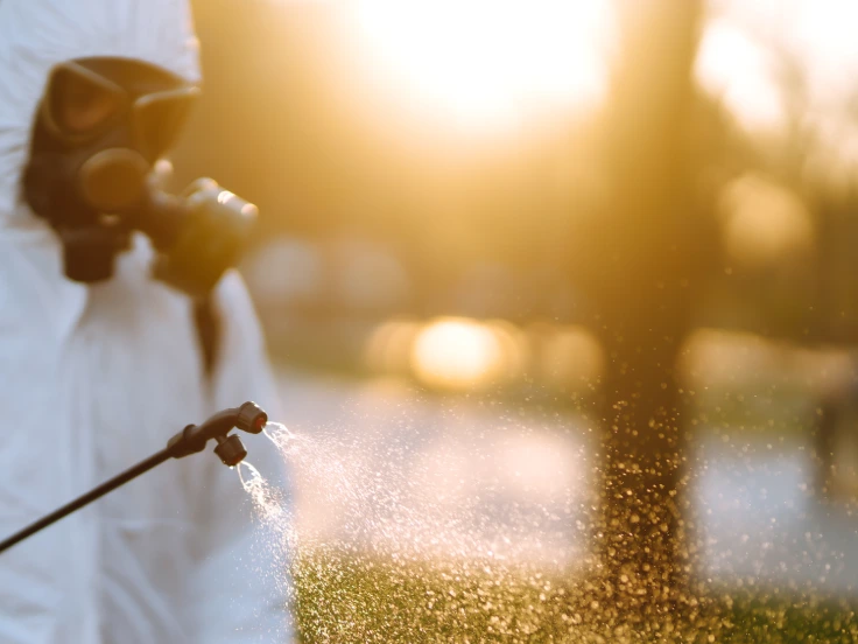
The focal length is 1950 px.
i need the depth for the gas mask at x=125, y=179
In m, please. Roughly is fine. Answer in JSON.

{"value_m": 1.93}

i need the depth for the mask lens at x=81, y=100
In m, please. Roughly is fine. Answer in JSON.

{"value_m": 1.96}

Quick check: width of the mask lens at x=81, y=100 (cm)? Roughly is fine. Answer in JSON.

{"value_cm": 8}

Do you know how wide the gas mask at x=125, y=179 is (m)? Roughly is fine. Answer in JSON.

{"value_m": 0.20}

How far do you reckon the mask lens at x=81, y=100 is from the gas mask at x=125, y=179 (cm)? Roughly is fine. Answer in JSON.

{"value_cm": 10}

